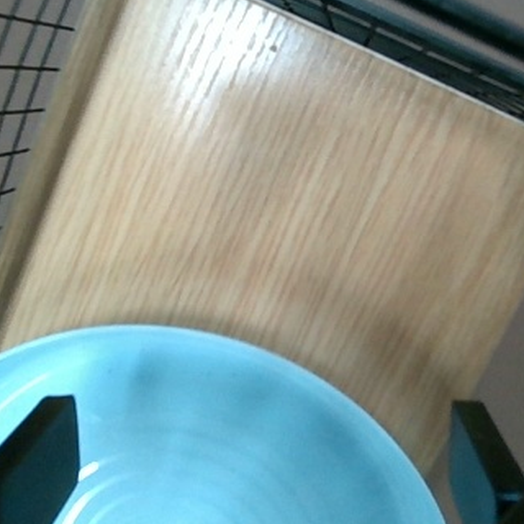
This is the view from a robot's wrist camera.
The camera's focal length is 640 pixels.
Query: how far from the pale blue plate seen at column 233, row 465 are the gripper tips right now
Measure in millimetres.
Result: 38 mm from the fingertips.
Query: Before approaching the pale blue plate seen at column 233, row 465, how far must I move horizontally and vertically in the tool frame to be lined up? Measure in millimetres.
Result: It's 13 mm to the left and 27 mm down in the gripper's frame.
